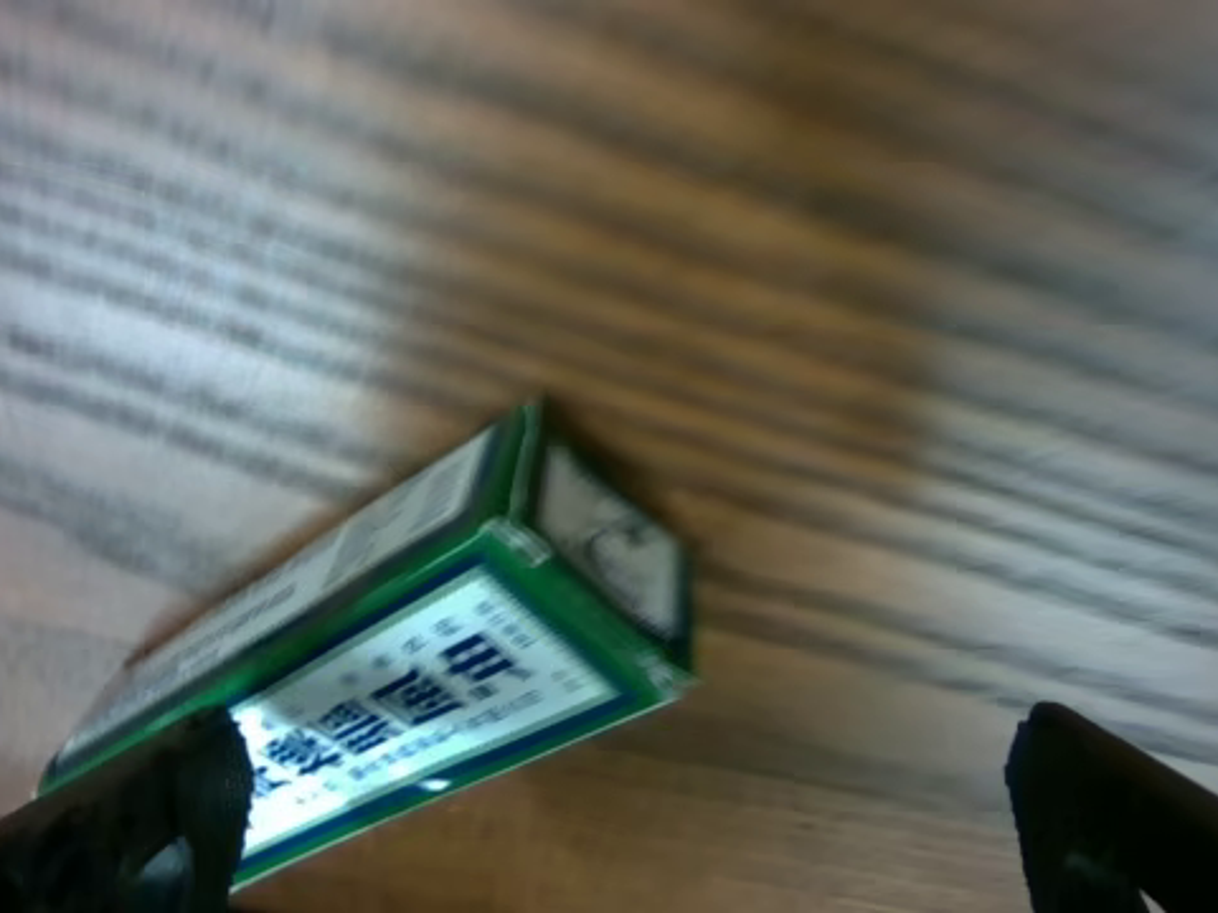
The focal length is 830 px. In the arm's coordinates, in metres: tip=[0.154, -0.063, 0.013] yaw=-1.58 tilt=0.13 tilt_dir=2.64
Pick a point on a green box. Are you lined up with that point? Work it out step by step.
Green box: pixel (465, 632)
Going straight down, the gripper lands at: (627, 741)
Offset right in the image ≈ -0.017 m
Offset up in the image ≈ 0.016 m
Image right, in the arm's axes = (cos(yaw), sin(yaw)) = (cos(-1.58), sin(-1.58)) = (-0.009, -1.000)
Image up, in the arm's axes = (-sin(yaw), cos(yaw)) = (1.000, -0.009)
Move = offset right × image right + offset up × image up = -0.017 × (-0.009, -1.000) + 0.016 × (1.000, -0.009) = (0.016, 0.017) m
New position = tip + move = (0.154, -0.063) + (0.016, 0.017) = (0.170, -0.046) m
Length of the move = √(0.016² + 0.017²) = 0.023 m
Lined up (within 0.02 m)? 0.023 ≥ 0.02, so no
